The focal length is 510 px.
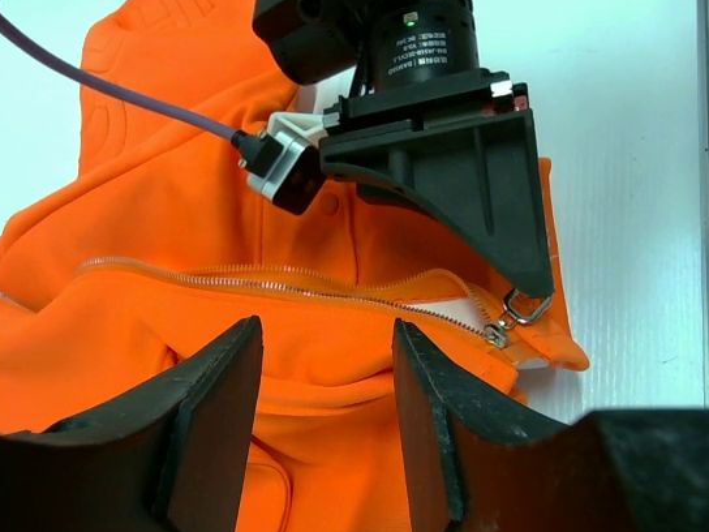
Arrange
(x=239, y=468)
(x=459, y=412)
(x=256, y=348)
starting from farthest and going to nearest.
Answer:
(x=256, y=348) > (x=239, y=468) > (x=459, y=412)

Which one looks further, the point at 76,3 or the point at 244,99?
the point at 76,3

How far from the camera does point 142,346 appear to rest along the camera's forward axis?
31.2 cm

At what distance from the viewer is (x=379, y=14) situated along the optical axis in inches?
9.64

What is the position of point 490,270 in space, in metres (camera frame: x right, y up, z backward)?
(0.082, -0.003, -0.310)

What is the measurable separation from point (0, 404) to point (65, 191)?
163mm

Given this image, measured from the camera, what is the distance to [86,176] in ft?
1.281

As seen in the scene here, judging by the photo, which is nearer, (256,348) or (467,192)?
(256,348)

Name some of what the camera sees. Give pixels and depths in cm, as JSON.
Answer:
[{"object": "slider", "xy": [497, 333], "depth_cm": 23.3}]

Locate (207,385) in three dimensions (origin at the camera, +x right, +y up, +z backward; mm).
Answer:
(-27, -22, -95)

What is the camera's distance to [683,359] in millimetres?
292

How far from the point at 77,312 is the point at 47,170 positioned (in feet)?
0.693

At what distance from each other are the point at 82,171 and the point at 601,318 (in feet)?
1.396

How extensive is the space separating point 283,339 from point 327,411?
44mm

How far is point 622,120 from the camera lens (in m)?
0.349

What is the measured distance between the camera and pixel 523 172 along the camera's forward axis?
0.210 m

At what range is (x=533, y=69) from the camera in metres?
0.379

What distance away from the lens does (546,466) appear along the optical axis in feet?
0.146
